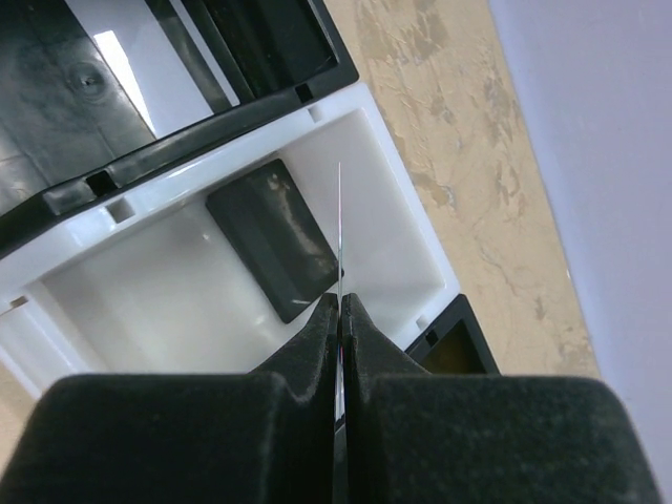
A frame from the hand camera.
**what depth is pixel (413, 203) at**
From the viewpoint of this photo, pixel (413, 203) is 207 mm away.

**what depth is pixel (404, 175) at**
From the viewpoint of this photo, pixel (404, 175) is 204 mm away.

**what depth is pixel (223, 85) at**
From the viewpoint of this photo, pixel (223, 85) is 230 mm away.

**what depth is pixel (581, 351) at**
From the viewpoint of this photo, pixel (581, 351) is 442 mm away.

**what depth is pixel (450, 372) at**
From the viewpoint of this photo, pixel (450, 372) is 265 mm away.

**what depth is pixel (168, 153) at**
From the viewpoint of this photo, pixel (168, 153) is 142 mm away.

